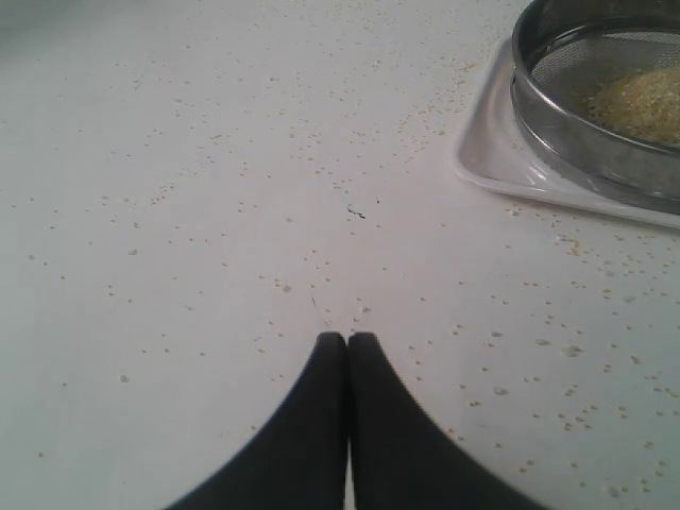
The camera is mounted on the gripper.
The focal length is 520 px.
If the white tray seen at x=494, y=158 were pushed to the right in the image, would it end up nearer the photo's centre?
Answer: No.
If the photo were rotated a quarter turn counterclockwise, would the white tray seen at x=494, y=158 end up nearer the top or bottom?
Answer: Top.
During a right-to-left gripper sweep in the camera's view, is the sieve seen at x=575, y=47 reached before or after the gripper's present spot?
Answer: Before.
